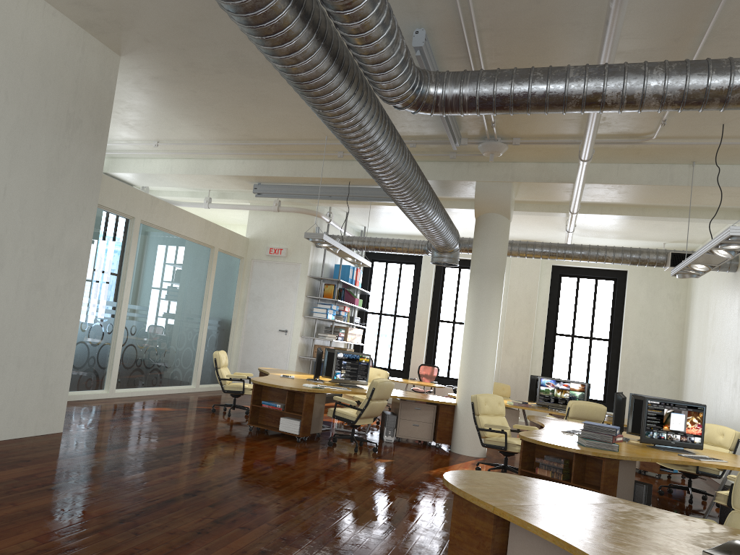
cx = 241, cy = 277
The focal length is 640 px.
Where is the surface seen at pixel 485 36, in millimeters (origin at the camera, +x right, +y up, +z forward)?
(2268, 2246, 5974)

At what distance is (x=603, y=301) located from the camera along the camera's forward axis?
21949 millimetres

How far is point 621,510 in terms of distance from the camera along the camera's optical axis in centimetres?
353

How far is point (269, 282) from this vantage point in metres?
14.6

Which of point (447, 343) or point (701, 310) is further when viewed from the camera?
point (447, 343)

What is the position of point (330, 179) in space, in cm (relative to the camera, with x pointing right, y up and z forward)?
(151, 167, 1091)

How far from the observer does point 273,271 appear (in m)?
14.6

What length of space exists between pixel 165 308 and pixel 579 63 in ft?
26.0

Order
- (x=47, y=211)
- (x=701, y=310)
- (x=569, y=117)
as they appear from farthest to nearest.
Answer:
(x=701, y=310) > (x=569, y=117) > (x=47, y=211)

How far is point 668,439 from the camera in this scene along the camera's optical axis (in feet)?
23.3

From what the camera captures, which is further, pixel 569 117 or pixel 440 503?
pixel 569 117

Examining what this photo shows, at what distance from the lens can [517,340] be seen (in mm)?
15381

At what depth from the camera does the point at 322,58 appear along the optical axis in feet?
15.0

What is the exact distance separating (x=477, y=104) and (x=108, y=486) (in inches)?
168

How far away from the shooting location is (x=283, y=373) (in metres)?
11.2

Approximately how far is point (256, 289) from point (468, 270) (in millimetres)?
11110

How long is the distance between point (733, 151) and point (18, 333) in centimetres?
879

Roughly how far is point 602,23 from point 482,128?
288cm

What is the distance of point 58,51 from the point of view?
669 centimetres

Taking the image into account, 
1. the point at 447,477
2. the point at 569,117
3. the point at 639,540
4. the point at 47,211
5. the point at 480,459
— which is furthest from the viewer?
the point at 480,459

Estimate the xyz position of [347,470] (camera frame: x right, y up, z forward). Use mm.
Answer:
(1214, -2205, 7338)

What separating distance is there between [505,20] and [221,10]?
8.50ft

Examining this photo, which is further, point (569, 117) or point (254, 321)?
point (254, 321)
